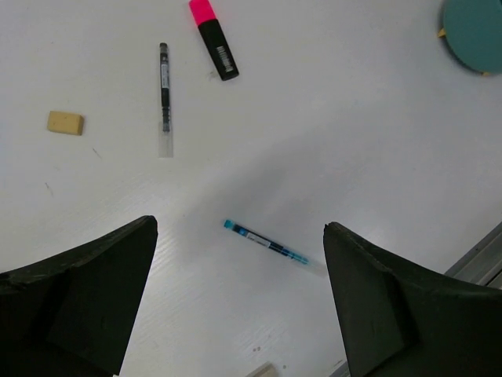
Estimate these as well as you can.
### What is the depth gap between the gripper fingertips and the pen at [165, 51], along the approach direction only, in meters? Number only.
0.284

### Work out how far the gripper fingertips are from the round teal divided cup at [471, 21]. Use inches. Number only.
17.1

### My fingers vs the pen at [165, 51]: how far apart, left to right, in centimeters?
left by 10.1

